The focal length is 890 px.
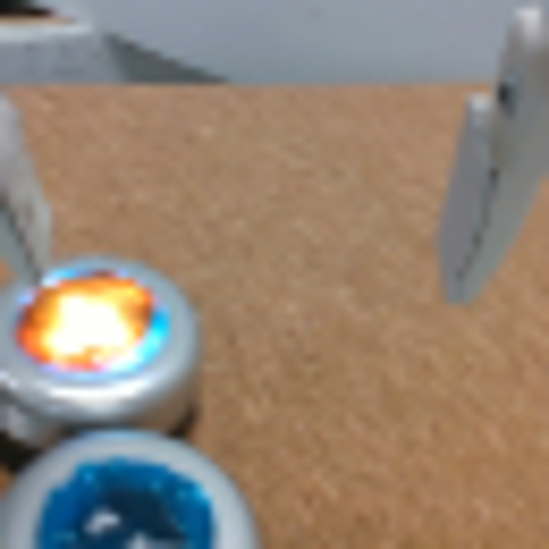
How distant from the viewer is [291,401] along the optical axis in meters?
0.307

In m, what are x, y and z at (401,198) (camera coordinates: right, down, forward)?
(0.058, -0.035, 0.404)

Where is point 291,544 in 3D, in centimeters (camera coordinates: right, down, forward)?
(0.5, 8.0, 26.5)

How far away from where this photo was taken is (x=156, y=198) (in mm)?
385

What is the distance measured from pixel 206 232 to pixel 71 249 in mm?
56

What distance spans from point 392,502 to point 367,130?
21.8 cm

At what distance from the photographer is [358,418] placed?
30.5 cm

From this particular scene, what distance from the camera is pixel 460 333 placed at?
34.1cm

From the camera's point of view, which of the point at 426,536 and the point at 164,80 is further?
the point at 164,80

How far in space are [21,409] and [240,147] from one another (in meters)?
0.202

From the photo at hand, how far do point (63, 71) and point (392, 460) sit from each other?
2.488 ft

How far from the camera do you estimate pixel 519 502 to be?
0.286 m

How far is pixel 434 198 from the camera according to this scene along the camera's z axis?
15.99 inches

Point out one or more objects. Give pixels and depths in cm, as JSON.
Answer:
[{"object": "red button", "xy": [88, 333], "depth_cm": 26.2}, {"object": "blue button", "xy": [122, 536], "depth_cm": 21.4}]

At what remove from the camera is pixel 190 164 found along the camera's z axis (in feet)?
1.334

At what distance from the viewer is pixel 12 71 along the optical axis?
0.942 m

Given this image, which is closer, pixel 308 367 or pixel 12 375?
pixel 12 375
